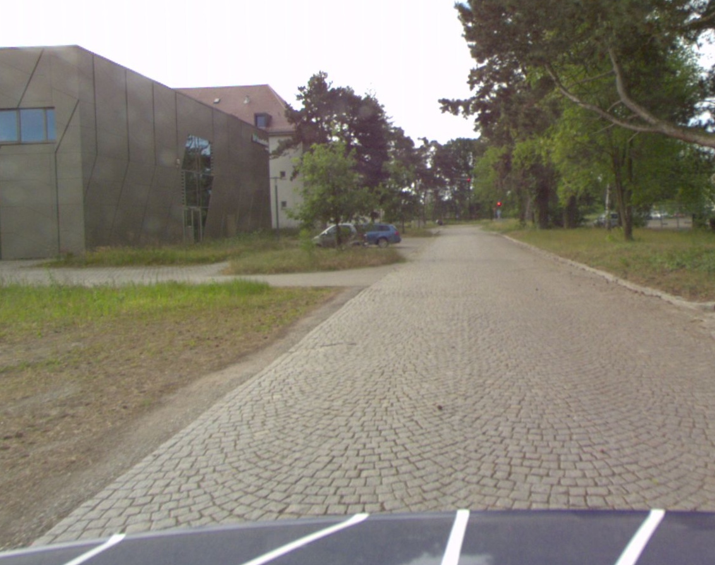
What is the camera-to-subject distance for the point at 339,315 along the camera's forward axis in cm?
1075

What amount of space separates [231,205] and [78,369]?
1545 inches

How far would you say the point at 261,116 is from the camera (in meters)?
69.0

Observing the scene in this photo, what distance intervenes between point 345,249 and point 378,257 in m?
1.30

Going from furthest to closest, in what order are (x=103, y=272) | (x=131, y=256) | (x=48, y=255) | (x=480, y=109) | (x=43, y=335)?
(x=480, y=109)
(x=48, y=255)
(x=131, y=256)
(x=103, y=272)
(x=43, y=335)

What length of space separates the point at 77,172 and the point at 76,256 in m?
5.86

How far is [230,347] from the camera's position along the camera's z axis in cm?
875

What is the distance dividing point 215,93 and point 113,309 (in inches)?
2697

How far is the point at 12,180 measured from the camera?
29885mm

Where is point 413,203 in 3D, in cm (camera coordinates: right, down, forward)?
(590, -771, 5524)

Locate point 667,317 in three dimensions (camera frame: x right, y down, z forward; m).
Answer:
(5.00, 0.59, 8.55)

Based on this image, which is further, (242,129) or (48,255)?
(242,129)

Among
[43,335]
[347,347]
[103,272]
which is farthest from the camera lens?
[103,272]

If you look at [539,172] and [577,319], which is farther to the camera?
[539,172]

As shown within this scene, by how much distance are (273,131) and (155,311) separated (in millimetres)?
57428

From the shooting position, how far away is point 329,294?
1415 centimetres

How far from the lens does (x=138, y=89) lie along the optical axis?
33607 mm

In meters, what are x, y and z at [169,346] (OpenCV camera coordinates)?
(-2.58, 0.87, 9.21)

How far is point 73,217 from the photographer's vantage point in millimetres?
29556

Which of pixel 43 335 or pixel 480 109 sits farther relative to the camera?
pixel 480 109

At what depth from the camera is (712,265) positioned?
38.8 feet

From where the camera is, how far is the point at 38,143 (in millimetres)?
29423

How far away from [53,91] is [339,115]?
34471 millimetres
